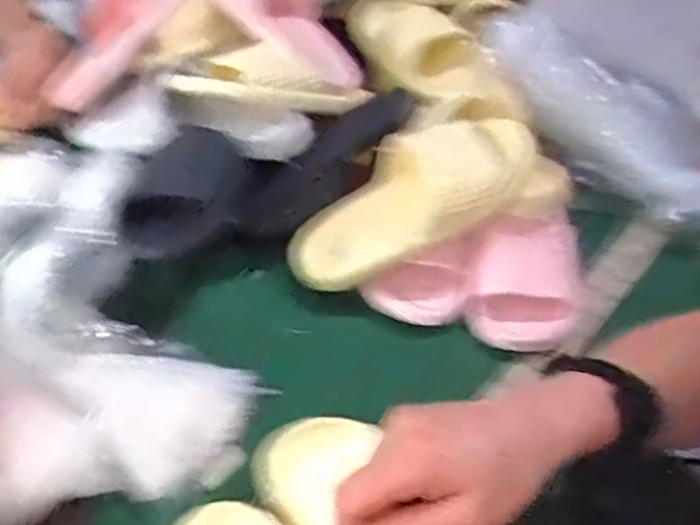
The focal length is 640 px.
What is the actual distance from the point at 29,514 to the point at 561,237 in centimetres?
51.0

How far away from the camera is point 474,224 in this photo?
1.966 feet

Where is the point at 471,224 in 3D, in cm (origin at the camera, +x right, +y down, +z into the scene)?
(11.4, -3.6, 60.1)

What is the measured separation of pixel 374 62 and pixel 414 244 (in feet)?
1.186

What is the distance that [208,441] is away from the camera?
0.512m

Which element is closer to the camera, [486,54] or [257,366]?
[257,366]

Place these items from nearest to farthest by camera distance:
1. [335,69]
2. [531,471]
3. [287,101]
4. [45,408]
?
[531,471] → [45,408] → [287,101] → [335,69]

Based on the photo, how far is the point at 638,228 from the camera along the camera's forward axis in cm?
67.8

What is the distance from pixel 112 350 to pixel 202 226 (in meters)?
0.138

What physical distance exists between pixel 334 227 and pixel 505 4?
0.509 metres

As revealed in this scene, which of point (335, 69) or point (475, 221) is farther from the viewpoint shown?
point (335, 69)

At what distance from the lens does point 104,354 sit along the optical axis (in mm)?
530

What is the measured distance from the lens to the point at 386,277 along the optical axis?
0.617 meters

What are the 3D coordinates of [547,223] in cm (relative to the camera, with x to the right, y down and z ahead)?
(19.2, -3.8, 62.0)

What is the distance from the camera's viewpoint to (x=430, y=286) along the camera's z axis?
623 mm

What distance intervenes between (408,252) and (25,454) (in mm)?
362

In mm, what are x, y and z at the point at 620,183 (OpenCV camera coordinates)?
(292, -85, 689)

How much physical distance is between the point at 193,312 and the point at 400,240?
8.45 inches

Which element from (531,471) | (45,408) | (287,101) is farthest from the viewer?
(287,101)

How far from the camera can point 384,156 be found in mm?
626

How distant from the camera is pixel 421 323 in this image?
60.4cm

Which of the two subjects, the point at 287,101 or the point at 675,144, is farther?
the point at 675,144

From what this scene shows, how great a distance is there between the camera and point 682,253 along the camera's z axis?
671 mm
